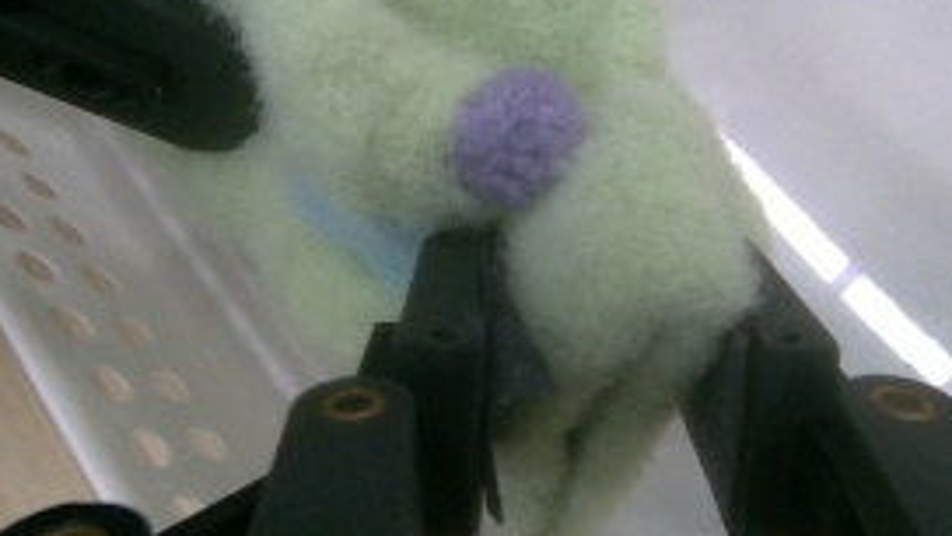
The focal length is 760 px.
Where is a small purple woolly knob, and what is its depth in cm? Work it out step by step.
Position in the image: (519, 134)
Opposite edges: (466, 186), (565, 87)
Apparent span = sqrt((565 - 466)^2 + (186 - 87)^2) = 140 px
Real span ≈ 1.6 cm
Distance from the camera = focal length * real span / apparent span = 760 * 1.6 / 140 = 8.7 cm
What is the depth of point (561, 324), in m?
0.084
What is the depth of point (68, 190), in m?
0.188
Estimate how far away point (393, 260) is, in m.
0.096
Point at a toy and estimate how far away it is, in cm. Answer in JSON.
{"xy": [470, 106], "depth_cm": 8.5}
